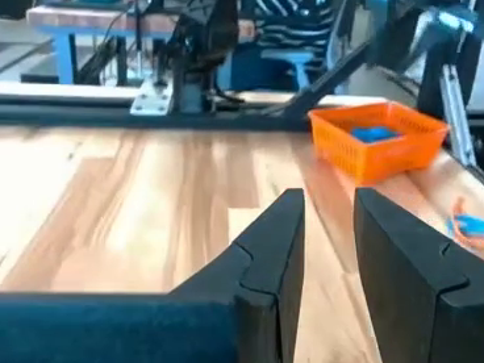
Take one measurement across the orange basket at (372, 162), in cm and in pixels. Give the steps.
True size: about 16.5 cm
Edge pixels: (315, 149), (445, 136)
Size in pixels = sqrt((445 - 315)^2 + (149 - 136)^2) = 131 px
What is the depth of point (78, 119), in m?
0.572
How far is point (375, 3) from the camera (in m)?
0.420
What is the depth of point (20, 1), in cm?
494.9
